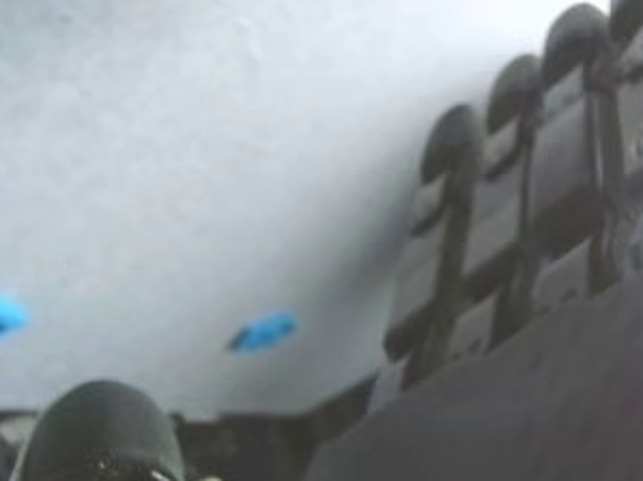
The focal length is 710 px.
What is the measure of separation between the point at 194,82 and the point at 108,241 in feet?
0.356

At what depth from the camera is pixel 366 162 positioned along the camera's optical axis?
40.1cm

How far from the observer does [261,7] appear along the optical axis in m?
0.261

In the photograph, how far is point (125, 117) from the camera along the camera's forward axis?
284mm

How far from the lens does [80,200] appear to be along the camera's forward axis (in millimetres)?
319

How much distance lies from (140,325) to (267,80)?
21.4 centimetres

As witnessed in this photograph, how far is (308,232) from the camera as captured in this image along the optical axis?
1.482 feet

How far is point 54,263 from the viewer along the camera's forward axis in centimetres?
35.3

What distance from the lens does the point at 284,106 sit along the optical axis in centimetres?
32.0

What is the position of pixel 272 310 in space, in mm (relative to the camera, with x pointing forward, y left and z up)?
(548, 36, -53)

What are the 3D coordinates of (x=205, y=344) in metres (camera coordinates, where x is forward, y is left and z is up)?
(0.546, 0.083, -0.077)

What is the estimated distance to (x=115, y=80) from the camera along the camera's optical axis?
0.869ft

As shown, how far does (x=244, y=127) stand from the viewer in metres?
0.322

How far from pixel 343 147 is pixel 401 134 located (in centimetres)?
3.6

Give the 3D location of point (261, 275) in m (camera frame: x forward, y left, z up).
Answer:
(0.478, 0.038, -0.023)
